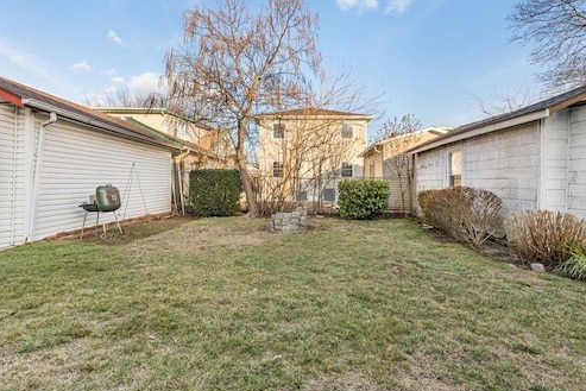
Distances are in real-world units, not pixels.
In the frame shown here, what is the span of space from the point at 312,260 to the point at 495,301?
264 centimetres

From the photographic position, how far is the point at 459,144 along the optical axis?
9.18 metres

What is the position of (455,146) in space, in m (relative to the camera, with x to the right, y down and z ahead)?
(4.94, -1.50, 9.41)

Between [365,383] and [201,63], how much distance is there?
10526 mm

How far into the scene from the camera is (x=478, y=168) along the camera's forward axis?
8196 millimetres

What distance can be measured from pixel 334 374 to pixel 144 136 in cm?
970

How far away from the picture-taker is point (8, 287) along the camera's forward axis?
12.9 feet

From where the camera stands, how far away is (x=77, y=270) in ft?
15.3

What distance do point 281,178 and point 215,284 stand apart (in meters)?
8.36

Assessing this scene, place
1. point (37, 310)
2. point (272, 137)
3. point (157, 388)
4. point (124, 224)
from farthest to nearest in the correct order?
point (272, 137) → point (124, 224) → point (37, 310) → point (157, 388)

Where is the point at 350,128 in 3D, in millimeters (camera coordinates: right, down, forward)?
(3225, -3788, 17552)

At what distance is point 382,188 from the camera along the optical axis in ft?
36.1

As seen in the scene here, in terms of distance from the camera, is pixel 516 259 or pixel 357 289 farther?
pixel 516 259

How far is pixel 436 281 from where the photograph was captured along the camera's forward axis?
4298 millimetres

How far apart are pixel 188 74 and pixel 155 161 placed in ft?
11.0

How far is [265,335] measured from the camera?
9.18 ft

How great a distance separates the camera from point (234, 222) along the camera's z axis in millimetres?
10114

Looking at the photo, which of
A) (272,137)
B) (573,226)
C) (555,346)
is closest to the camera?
(555,346)

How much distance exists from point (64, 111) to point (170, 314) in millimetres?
5580

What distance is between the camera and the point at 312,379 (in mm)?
2206

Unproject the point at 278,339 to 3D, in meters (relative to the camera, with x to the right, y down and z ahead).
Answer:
(-0.11, 1.19, 2.74)

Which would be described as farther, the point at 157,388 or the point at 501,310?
the point at 501,310

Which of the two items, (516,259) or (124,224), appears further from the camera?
(124,224)
